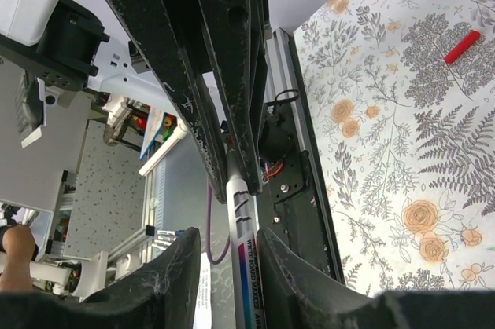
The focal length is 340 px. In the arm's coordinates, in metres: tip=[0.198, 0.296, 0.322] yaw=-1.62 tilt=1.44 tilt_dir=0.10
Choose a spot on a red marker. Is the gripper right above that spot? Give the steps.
Red marker: at (470, 38)
Spot straight below the gripper: (475, 311)
Offset right in the picture ≈ 0.092 m
Offset up in the picture ≈ 0.300 m
Picture right, in the arm's axes = (cos(yaw), sin(yaw)) = (cos(-1.62), sin(-1.62)) = (-0.049, -0.999)
Picture up, in the arm's axes = (-sin(yaw), cos(yaw)) = (0.999, -0.049)
Move = offset right × picture right + offset up × picture up = 0.092 × (-0.049, -0.999) + 0.300 × (0.999, -0.049) = (0.295, -0.107) m
Target = tip + move = (0.198, 0.296) + (0.295, -0.107) = (0.493, 0.189) m
Length of the move = √(0.295² + (-0.107)²) = 0.314 m
Lined up (within 0.02 m)? 0.314 ≥ 0.02, so no
